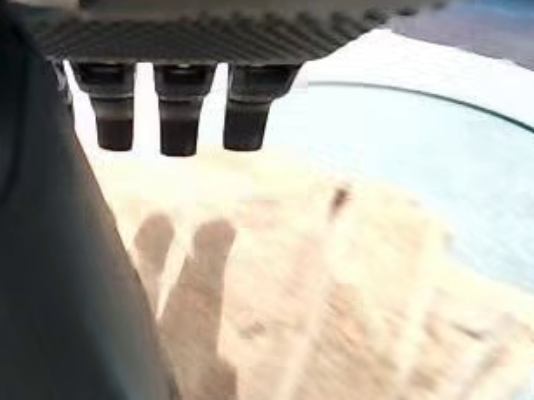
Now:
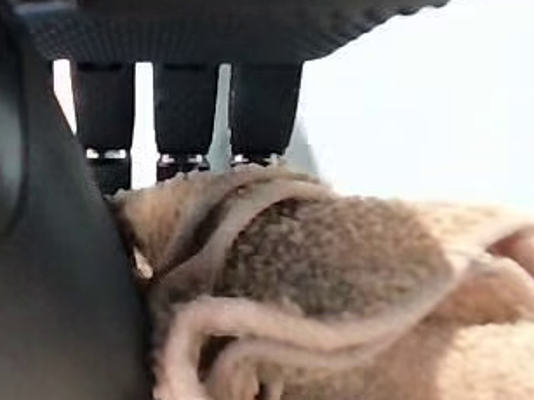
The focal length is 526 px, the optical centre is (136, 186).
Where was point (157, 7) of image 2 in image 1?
on the gripper
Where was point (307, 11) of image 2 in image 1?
on the gripper
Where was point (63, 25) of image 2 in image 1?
on the gripper
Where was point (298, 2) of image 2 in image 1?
on the gripper
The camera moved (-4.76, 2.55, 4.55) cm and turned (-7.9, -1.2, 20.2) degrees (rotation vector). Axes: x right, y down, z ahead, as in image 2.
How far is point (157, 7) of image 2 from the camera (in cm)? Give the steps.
Match in image 1: it moves with the camera, so can't triangulate
Estimated depth ~ 6.3 cm
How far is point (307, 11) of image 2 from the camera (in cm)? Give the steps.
Match in image 1: it moves with the camera, so can't triangulate
Estimated depth ~ 6.5 cm
